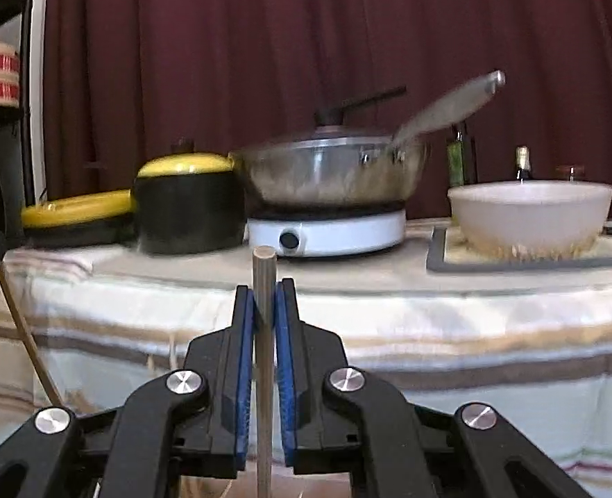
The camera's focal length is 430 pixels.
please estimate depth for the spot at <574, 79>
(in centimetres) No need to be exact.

Somewhere near 73cm.

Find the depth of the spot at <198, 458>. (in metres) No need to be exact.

Its depth is about 0.07m.

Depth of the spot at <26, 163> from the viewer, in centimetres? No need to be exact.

96cm from the camera.

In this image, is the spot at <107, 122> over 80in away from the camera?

No.

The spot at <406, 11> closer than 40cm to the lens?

No.

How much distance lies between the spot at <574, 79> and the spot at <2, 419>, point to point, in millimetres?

Somewhere around 1387mm.

